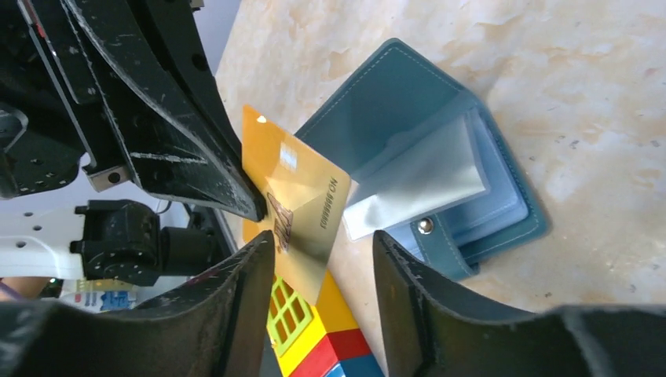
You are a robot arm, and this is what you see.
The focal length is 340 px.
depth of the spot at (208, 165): 6.1 in
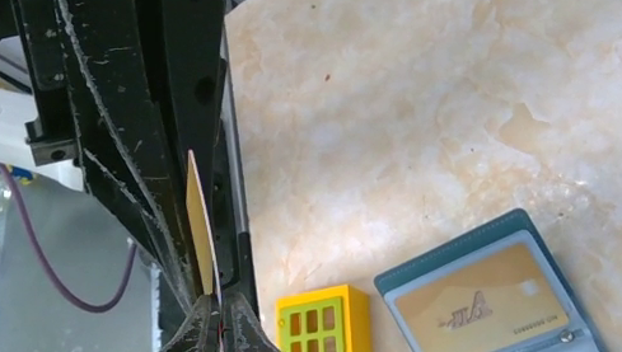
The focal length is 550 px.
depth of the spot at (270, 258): 19.2 in
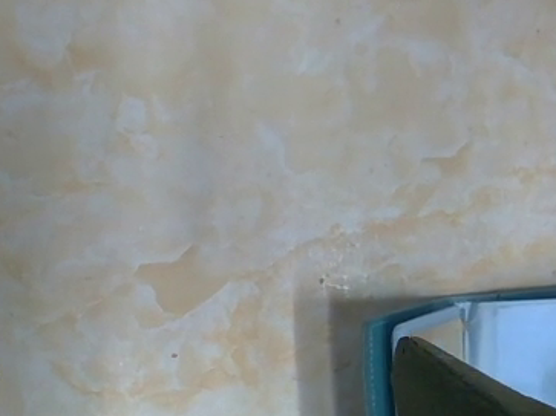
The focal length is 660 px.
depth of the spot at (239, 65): 12.4 in
